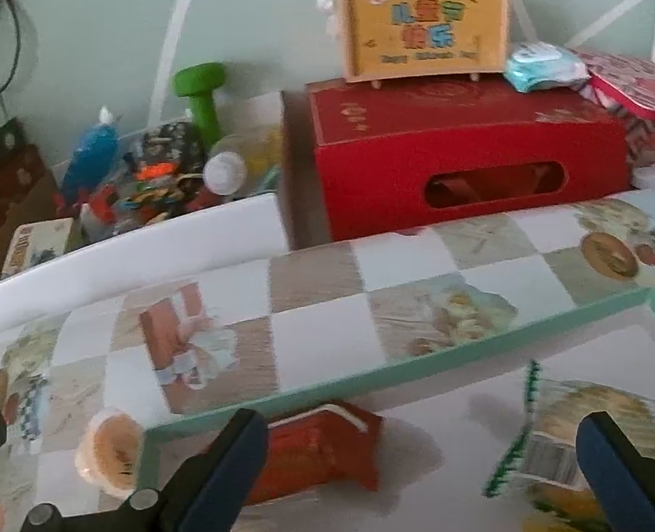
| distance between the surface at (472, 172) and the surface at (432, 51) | 0.185 m |
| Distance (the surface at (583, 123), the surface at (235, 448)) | 0.419 m |
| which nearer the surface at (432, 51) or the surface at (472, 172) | The surface at (472, 172) |
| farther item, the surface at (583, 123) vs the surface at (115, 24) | The surface at (115, 24) |
